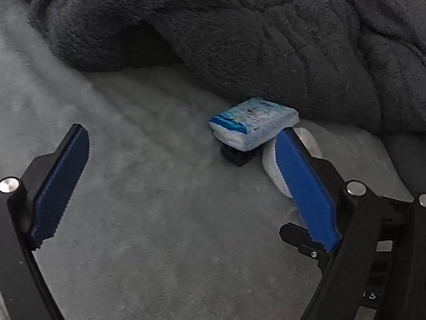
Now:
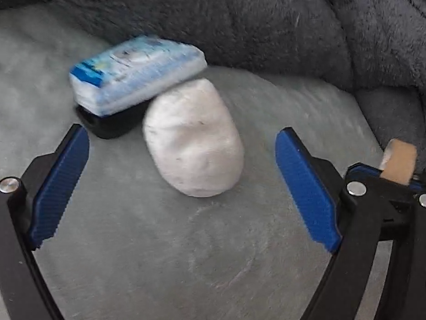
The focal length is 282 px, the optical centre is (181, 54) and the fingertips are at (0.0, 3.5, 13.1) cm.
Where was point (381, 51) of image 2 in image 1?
[403, 106]
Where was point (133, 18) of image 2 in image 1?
[251, 86]
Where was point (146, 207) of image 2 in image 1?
[264, 207]
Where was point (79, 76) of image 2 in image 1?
[224, 125]
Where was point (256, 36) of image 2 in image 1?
[321, 98]
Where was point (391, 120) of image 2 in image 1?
[408, 157]
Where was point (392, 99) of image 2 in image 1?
[410, 141]
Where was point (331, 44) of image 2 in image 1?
[368, 101]
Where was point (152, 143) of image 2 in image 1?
[270, 169]
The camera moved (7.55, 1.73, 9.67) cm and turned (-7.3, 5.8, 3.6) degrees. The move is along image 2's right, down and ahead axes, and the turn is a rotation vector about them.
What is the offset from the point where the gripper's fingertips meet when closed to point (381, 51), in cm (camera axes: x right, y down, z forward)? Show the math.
In image 1: (403, 106)
Lens distortion: too large to triangulate
Depth: about 24.2 cm
Right of the camera: about 21.1 cm
Down from the camera: about -0.2 cm
Offset = (right, down, depth) - fingertips = (21.1, -0.2, 24.2) - (0.0, 3.5, 13.1) = (21.1, -3.7, 11.1) cm
If I closed now, would that point be between the fingertips? no
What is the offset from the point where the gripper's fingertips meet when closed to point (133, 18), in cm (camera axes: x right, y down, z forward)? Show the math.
In image 1: (251, 86)
Lens distortion: small
With the camera's turn undone = (251, 86) rotated by (7.3, -5.8, -3.6) degrees = (222, 46)
Disparity in x = 222 - 133 = 89 px
Pixels from centre = 222 - 181 = 41 px
Depth = (focal length * move right - pixels from centre * move ahead) / disparity = (282 * 7.55 - 41 * 9.67) / 89 = (2129.1 - 396.47) / 89 = 1732.63 / 89 = 19.5 cm
Right of the camera = (x - centre x) * depth / focal length = (133 - 181) * 19.5 / 282 = -3.3 cm
Down from the camera = (y - centre y) * depth / focal length = (18 - 54) * 19.5 / 282 = -2.5 cm
Offset = (right, down, depth) - fingertips = (-3.3, -2.5, 19.5) - (0.0, 3.5, 13.1) = (-3.3, -6.0, 6.4) cm
If I closed now, would that point be between the fingertips? no
